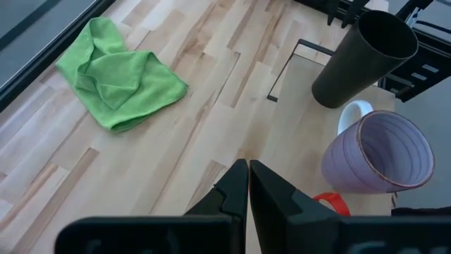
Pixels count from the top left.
Prompt: Reading the photo row by row from the bottom, which of the purple cup at (395, 152) or the handle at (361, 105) would you reach first? Return JSON.
Response: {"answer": "the purple cup"}

Prompt: Is it false that the black cup at (367, 48) is bigger than the green cloth at (124, 85) in real life? Return JSON.
Response: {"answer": "yes"}

Prompt: Does the right half of the photo contain more or less of the handle than the left half? Return JSON.
Response: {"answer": "more"}

